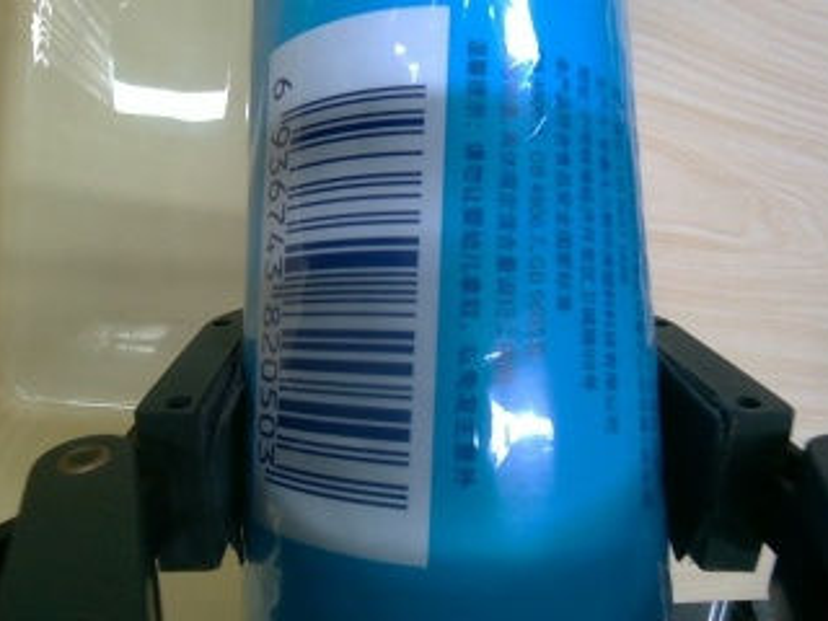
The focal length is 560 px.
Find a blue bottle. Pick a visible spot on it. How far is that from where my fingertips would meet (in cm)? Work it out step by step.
Where the fingertips would meet: pixel (425, 348), depth ≈ 11.4 cm
Blue bottle: pixel (456, 498), depth ≈ 6.2 cm
Ahead = object depth − fingertip depth = 6.2 − 11.4 = -5.2 cm
Right of the fingertips ≈ -0.1 cm
Down from the fingertips ≈ 1.3 cm
Straight-line distance = √(ahead² + right² + down²) = √((-5.2)² + (-0.1)² + 1.3²) = 5.4 cm
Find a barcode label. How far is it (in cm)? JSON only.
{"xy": [355, 109], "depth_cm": 6.7}
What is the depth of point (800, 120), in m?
0.31
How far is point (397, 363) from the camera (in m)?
0.06
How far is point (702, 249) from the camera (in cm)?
30.9
